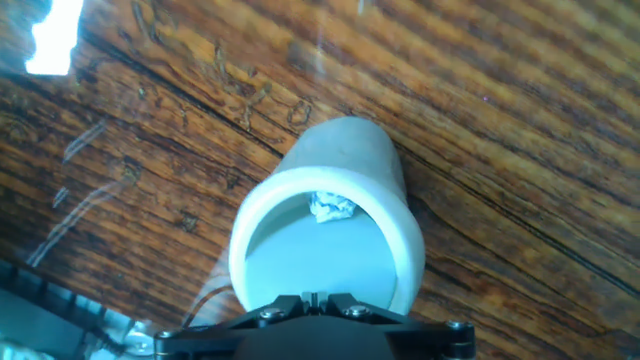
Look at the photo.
**Find the real distance, not the image one, between the spot at (267, 189) and the spot at (213, 147). Round it.**
Around 19 centimetres

**distance from camera to the spot at (267, 189)? Round it.**
Around 26 centimetres

**Work out how much farther the spot at (129, 312) lies from the camera than the spot at (393, 80) does. Round it.**
Around 19 centimetres

**I'm trying to figure out if the spot at (582, 149) or the spot at (52, 134) is closer to the camera. Which?**
The spot at (582, 149)

**Tell me how far into the scene the spot at (213, 147) sits, measured from the camera. Round it.**
Around 43 centimetres

**Camera-to-spot at (37, 44) range? Round it.**
Around 41 centimetres

**Distance from the spot at (37, 44) to the spot at (129, 312)? Round it.**
Around 33 centimetres

